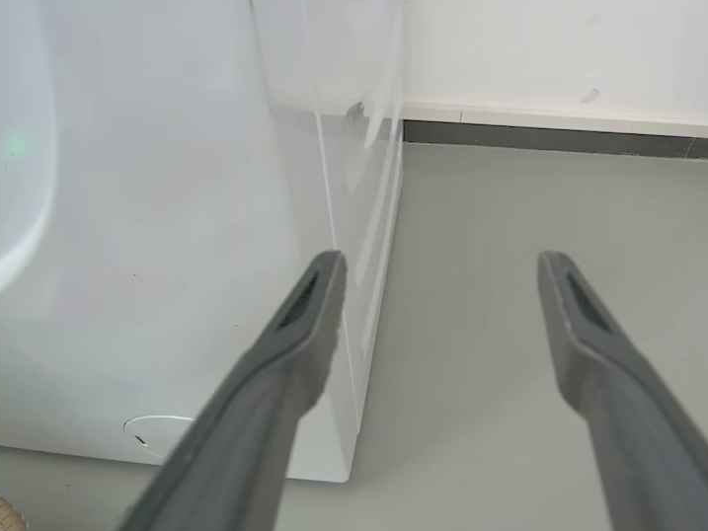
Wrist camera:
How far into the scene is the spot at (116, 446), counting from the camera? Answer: The spot at (116, 446) sits about 0.450 meters away.
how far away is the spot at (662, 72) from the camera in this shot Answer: Its depth is about 0.672 meters.
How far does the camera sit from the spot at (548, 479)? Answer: Close to 0.451 meters.
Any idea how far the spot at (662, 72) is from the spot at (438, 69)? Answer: About 0.351 meters.
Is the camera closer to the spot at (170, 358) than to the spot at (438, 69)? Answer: yes
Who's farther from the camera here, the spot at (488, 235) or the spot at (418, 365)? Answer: It's the spot at (488, 235).
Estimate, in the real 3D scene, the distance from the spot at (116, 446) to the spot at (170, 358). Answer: 0.186 meters
